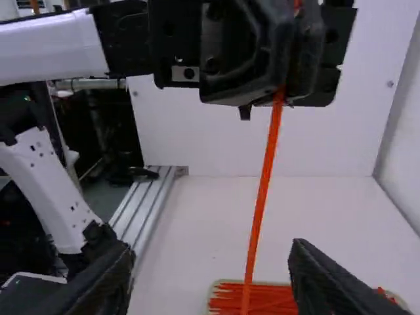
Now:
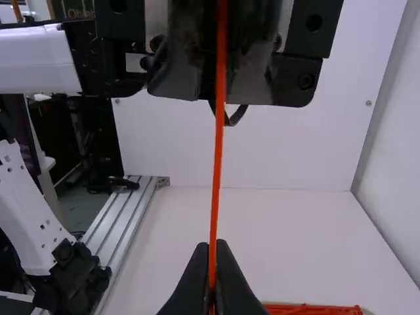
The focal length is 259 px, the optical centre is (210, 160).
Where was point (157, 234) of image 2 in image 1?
[178, 220]
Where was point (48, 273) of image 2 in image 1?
[80, 251]
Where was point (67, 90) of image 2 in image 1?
[94, 72]
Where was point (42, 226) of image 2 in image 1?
[72, 208]
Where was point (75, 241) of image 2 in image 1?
[101, 222]
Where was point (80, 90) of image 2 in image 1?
[107, 70]
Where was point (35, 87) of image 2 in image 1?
[63, 71]
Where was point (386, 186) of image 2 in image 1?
[410, 168]
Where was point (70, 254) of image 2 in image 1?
[98, 235]
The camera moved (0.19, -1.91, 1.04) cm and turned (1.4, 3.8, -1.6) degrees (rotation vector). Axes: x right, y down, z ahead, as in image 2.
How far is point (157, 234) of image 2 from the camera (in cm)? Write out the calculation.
In image 1: (178, 220)
Lens distortion: small
Corrected for the turn = (178, 220) rotated by (-1.4, -3.8, 1.6) degrees = (158, 226)
Parallax in y = 226 - 234 = -8 px, too small to triangulate
Depth by eye ~ 69.8 cm
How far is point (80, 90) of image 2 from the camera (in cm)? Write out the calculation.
In image 1: (107, 70)
Lens distortion: small
Corrected for the turn = (107, 70) rotated by (-1.4, -3.8, 1.6) degrees = (90, 71)
Parallax in y = 71 - 90 = -19 px
Pixels from centre = 71 - 160 = -89 px
Depth = (focal length * move down - pixels from centre * move ahead) / parallax = (259 * (-1.91) - (-89) * 1.04) / (-19) = (-494.69 - (-92.56)) / (-19) = -402.13 / (-19) = 21.2 cm
